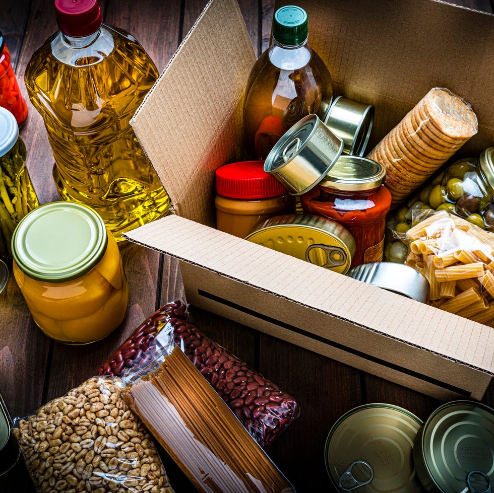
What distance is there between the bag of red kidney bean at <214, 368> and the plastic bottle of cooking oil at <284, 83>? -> Roughly 29.6 centimeters.
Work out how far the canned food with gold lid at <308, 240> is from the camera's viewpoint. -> About 81.3 centimeters from the camera.
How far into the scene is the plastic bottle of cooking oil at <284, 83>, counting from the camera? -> It's 85.3 centimeters away.
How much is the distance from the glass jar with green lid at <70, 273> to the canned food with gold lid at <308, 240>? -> Approximately 22.8 centimeters.
